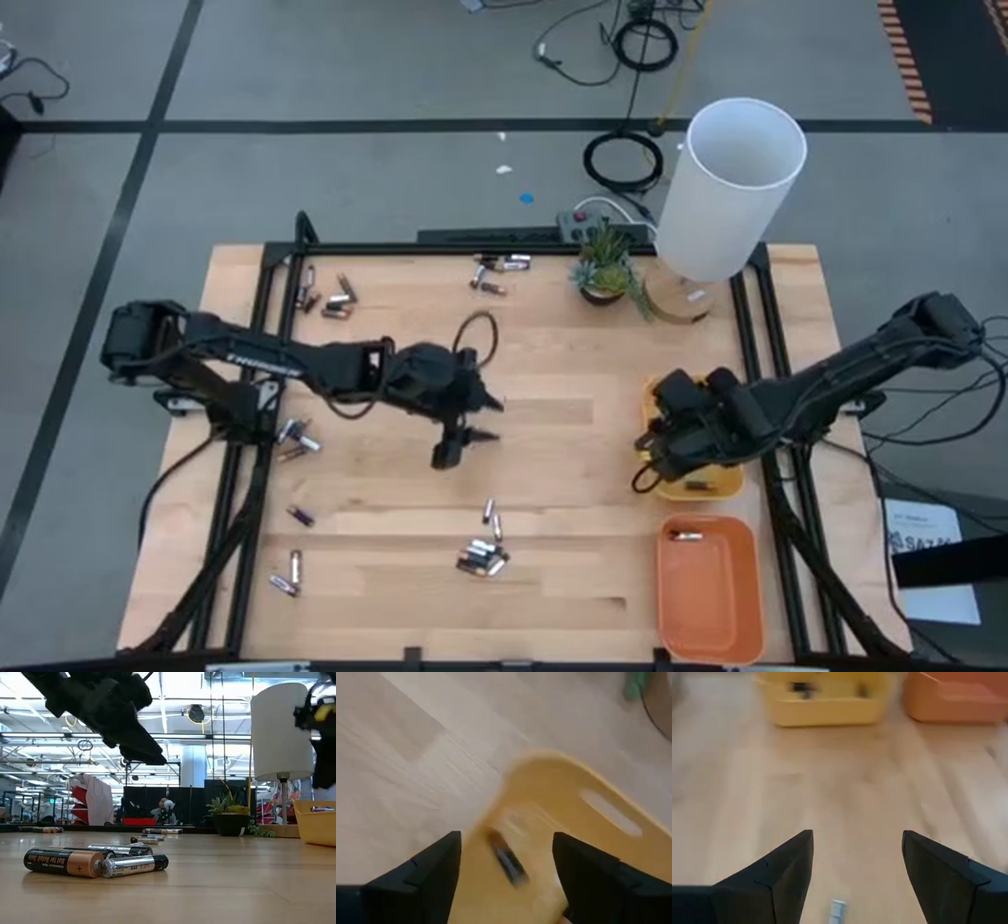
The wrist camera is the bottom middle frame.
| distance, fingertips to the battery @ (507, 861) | 3.7 in |
